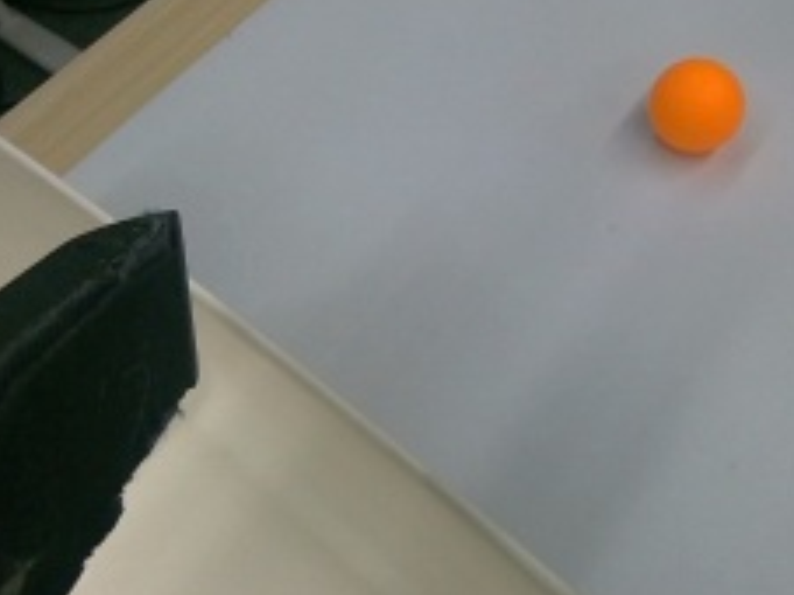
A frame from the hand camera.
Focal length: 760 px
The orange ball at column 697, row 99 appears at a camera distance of 31.4 cm.
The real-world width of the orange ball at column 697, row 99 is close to 3.9 cm.
